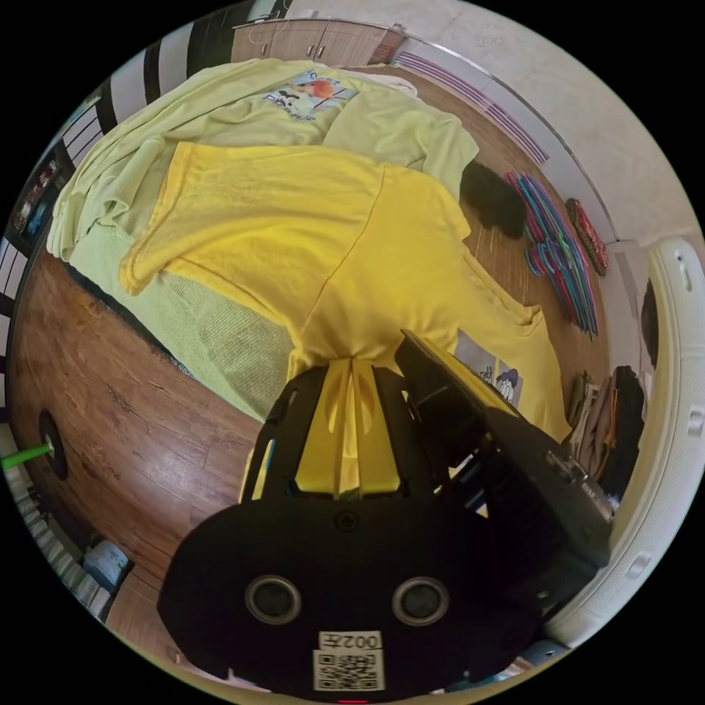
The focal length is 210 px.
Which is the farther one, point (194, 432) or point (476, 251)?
point (194, 432)

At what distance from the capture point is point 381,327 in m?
0.180

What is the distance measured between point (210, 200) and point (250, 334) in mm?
139

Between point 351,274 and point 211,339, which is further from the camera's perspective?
point 351,274

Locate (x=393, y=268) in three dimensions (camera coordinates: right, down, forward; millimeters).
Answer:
(35, -84, 181)

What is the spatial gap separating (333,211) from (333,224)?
0.017 meters

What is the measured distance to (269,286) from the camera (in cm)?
13.1

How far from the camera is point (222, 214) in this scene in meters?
0.121

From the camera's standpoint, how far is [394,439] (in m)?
0.075

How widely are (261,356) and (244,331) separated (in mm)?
22

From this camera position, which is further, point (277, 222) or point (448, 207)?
point (448, 207)

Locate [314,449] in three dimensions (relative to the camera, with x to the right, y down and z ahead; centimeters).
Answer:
(-1.5, 3.3, 7.1)

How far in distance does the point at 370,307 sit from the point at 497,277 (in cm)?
32.2

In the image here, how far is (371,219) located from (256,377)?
16.7cm

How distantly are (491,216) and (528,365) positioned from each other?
315 mm

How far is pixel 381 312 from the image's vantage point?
0.179m

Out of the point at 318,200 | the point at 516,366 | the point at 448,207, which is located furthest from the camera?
the point at 516,366

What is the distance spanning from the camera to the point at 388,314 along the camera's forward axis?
0.184 meters

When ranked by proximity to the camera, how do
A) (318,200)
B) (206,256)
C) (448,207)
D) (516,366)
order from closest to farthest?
(206,256), (318,200), (448,207), (516,366)

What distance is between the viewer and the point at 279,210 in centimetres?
13.3

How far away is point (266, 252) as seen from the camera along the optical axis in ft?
0.438

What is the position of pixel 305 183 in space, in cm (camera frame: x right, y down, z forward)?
(-4.6, -15.9, 14.6)

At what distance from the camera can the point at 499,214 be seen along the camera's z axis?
12.11 inches
